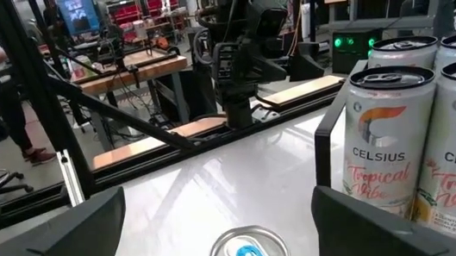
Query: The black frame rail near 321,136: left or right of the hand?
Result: right
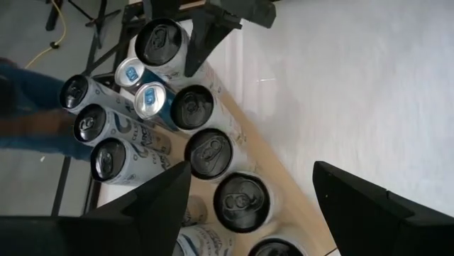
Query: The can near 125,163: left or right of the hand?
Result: left
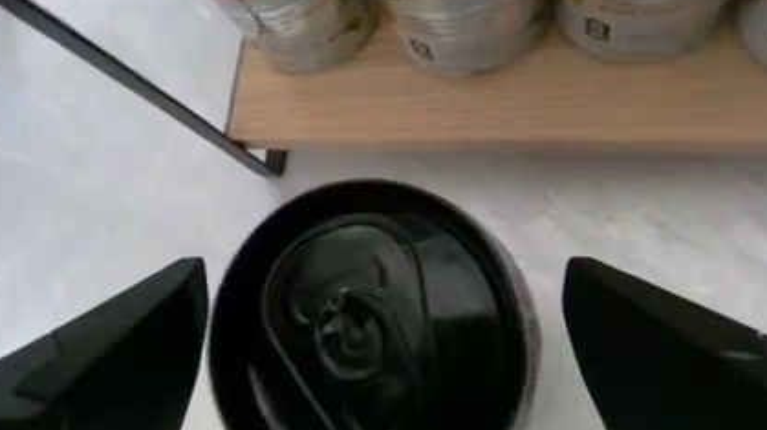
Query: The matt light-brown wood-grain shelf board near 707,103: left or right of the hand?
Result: right
